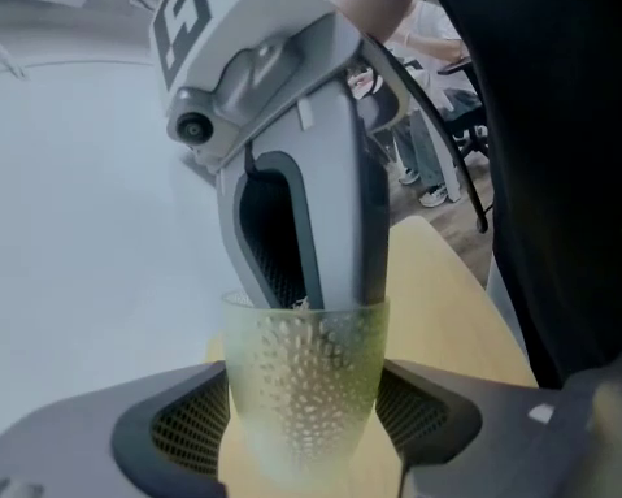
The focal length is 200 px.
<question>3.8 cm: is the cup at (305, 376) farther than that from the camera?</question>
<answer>Yes.</answer>
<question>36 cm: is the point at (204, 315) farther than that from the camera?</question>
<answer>Yes.</answer>
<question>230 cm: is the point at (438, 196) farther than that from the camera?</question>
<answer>No.</answer>
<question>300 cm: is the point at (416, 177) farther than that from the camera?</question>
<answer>No.</answer>
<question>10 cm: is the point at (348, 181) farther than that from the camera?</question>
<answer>No.</answer>
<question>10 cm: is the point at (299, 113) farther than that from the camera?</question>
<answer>No.</answer>
